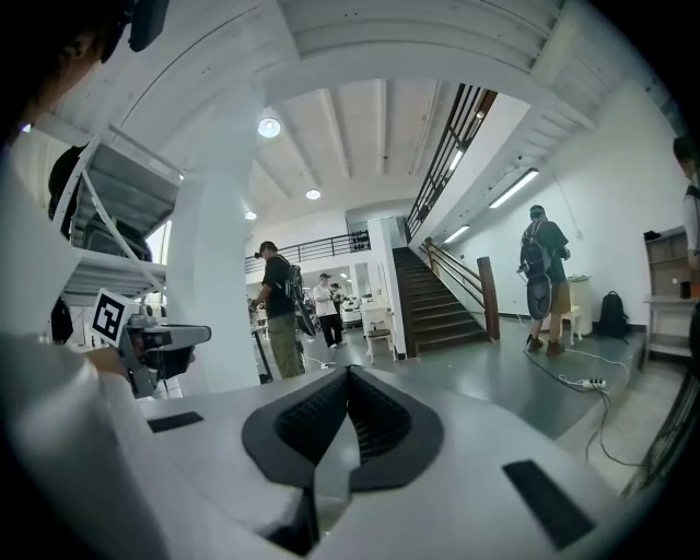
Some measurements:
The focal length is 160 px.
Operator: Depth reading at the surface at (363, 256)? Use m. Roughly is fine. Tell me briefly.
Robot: Roughly 6.1m.
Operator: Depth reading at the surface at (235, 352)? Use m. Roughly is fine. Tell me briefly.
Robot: Roughly 0.5m.
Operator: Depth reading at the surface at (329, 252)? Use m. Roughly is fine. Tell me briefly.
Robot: Roughly 6.2m.
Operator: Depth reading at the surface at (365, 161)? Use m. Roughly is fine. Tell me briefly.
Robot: Roughly 5.0m.
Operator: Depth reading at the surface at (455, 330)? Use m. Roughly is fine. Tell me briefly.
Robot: Roughly 2.4m.
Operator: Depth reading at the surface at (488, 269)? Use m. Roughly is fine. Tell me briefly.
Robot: Roughly 2.1m.
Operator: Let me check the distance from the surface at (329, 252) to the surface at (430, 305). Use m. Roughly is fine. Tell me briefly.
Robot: Approximately 4.3m.
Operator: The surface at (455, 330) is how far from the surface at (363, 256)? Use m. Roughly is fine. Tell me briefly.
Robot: Estimated: 4.3m.
